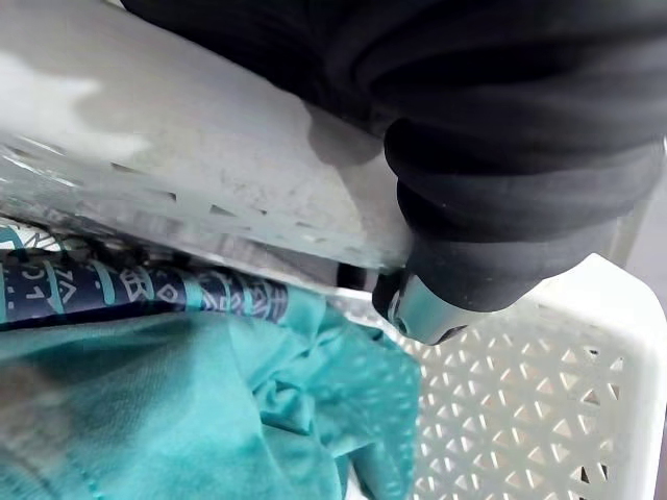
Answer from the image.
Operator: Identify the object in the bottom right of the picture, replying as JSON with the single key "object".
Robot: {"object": "white plastic basket with triangular holes"}
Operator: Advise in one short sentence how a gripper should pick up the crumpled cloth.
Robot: Pinch a raised fold of the fabric and lift it slowly so it doesn't snag.
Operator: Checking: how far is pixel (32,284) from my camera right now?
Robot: 99 mm.
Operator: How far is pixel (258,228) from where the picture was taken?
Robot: 87 mm.
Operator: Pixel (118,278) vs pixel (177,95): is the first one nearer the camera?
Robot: No.
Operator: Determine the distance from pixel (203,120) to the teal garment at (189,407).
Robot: 80 mm.
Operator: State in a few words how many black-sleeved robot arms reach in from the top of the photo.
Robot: Just one
